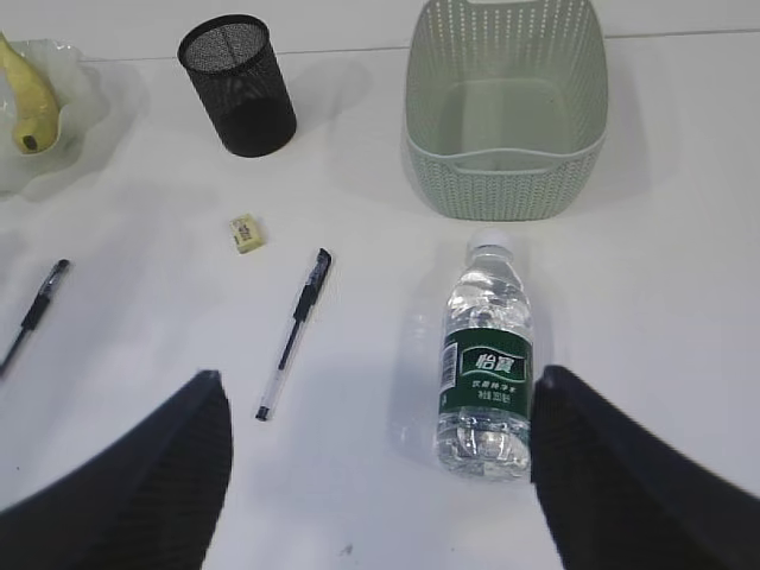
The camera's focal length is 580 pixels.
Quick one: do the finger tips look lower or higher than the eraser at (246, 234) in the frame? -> lower
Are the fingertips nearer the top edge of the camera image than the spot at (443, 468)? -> yes
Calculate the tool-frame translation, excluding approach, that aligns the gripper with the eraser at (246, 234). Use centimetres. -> left by 10.7 and down by 11.3
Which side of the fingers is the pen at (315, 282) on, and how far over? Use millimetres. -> left by 45
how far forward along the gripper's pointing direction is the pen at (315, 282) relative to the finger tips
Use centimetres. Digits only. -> 32.9
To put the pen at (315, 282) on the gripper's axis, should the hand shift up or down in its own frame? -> down
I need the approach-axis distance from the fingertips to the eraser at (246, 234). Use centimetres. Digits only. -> 37.8
